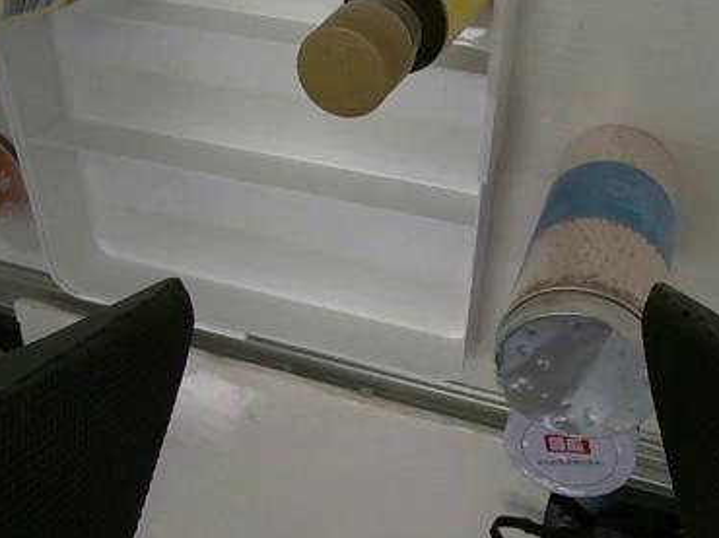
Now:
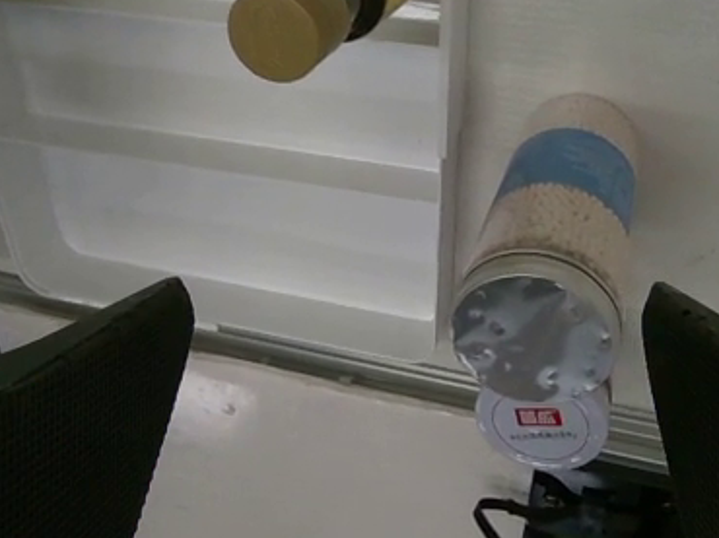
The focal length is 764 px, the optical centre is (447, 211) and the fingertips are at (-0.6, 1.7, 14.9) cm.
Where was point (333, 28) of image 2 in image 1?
[399, 65]
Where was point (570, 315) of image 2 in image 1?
[614, 354]
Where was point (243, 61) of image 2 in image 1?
[311, 95]
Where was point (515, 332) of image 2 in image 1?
[557, 366]
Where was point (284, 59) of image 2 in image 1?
[352, 95]
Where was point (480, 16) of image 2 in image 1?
[527, 45]
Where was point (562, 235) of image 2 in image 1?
[608, 274]
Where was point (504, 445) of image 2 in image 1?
[530, 469]
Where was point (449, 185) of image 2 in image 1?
[487, 208]
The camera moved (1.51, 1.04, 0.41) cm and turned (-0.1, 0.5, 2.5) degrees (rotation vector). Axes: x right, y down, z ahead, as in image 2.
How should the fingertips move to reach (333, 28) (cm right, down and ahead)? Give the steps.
Match in image 1: (399, 65)
Lens distortion: small
Without the rotation = (399, 65) rotated by (0.1, -0.5, -2.5) degrees = (386, 66)
Disparity in x = 386 − 333 = 53 px
Pixels from centre = 386 − 447 = -61 px
Depth = (focal length × move right − pixels from centre × move ahead) ÷ disparity = (764 × 1.51 − (-61) × 0.41) ÷ 53 = (1153.64 − (-25.01)) ÷ 53 = 1178.65 ÷ 53 = 22.2 cm
Right of the camera = (x − centre x) × depth ÷ focal length = (333 − 447) × 22.2 ÷ 764 = -3.3 cm
Down from the camera = (y − centre y) × depth ÷ focal length = (28 − 211) × 22.2 ÷ 764 = -5.3 cm
From the fingertips = (right, down, depth) − fingertips = (-3.3, -5.3, 22.2) − (-0.6, 1.7, 14.9) = (-2.7, -7.0, 7.3) cm
Would the fingertips close on that exact spot? no
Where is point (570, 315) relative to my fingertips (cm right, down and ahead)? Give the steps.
Match in image 1: (614, 354)
Lens distortion: small
Without the rotation = (614, 354) rotated by (0.1, -0.5, -2.5) degrees = (613, 345)
Disparity in x = 613 − 570 = 43 px
Pixels from centre = 613 − 447 = 166 px
Depth = (focal length × move right − pixels from centre × move ahead) ÷ disparity = (764 × 1.51 − 166 × 0.41) ÷ 43 = (1153.64 − 68.06) ÷ 43 = 1085.58 ÷ 43 = 25.2 cm
Right of the camera = (x − centre x) × depth ÷ focal length = (570 − 447) × 25.2 ÷ 764 = 4.1 cm
Down from the camera = (y − centre y) × depth ÷ focal length = (315 − 211) × 25.2 ÷ 764 = 3.4 cm
From the fingertips = (right, down, depth) − fingertips = (4.1, 3.4, 25.2) − (-0.6, 1.7, 14.9) = (4.7, 1.7, 10.3) cm
Would the fingertips close on that exact spot? no
